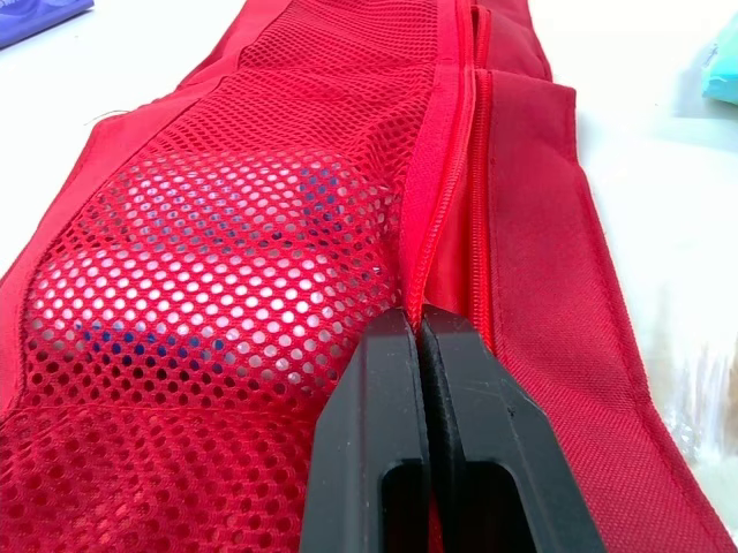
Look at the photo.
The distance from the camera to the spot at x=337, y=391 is 3 inches.
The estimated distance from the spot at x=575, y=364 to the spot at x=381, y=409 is 2 inches.
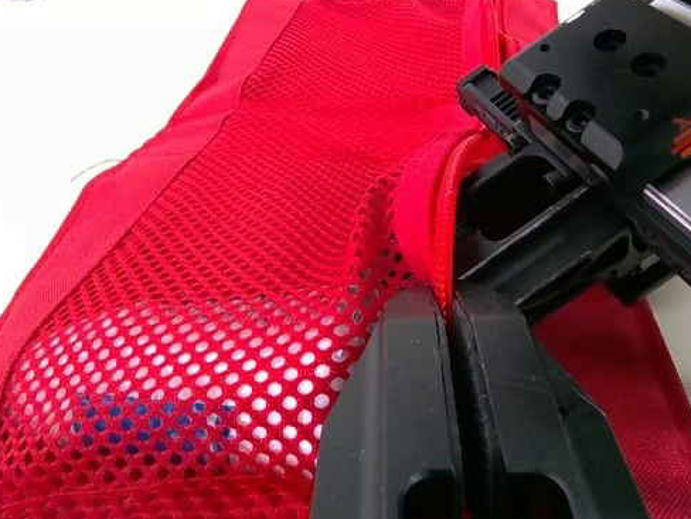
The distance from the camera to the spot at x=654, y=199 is 4 inches.
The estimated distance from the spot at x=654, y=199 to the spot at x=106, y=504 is 5 inches.
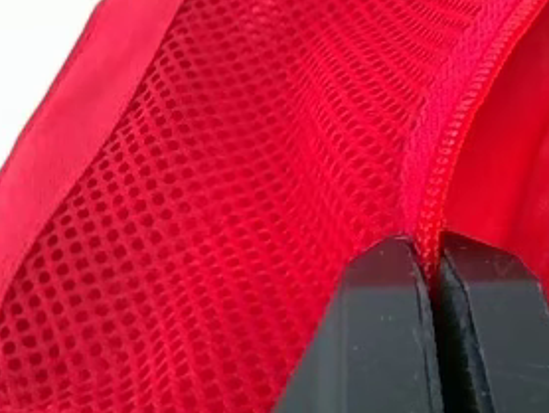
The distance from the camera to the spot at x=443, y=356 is 3 inches.
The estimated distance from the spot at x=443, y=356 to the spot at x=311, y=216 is 2 inches.
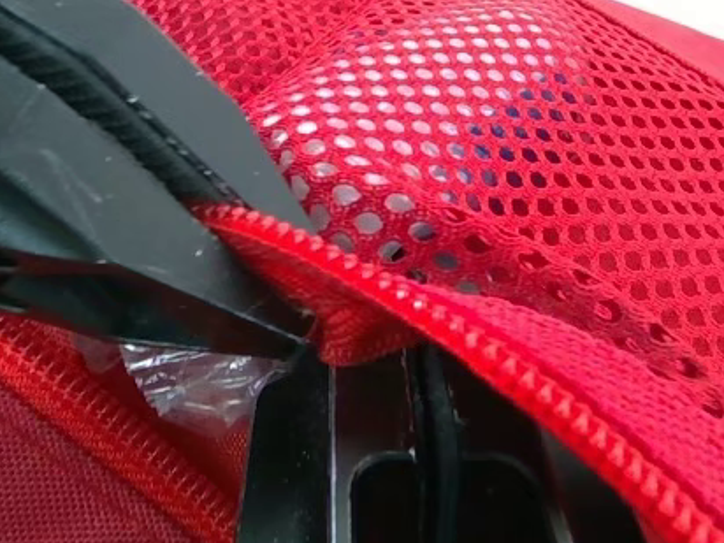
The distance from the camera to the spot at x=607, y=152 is 4 inches.
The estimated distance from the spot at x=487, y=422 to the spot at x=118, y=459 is 2 inches.
